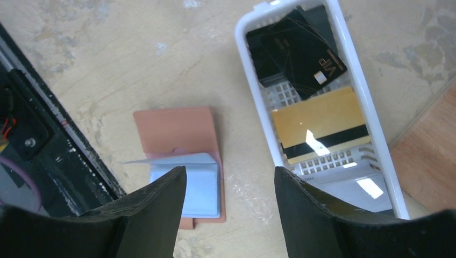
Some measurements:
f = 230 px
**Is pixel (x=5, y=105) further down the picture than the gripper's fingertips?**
no

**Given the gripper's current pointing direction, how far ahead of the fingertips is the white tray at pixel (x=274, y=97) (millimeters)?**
about 123 millimeters

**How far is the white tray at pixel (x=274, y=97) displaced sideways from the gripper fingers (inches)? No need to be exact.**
2 inches right

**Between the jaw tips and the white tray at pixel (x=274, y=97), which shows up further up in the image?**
the white tray at pixel (x=274, y=97)

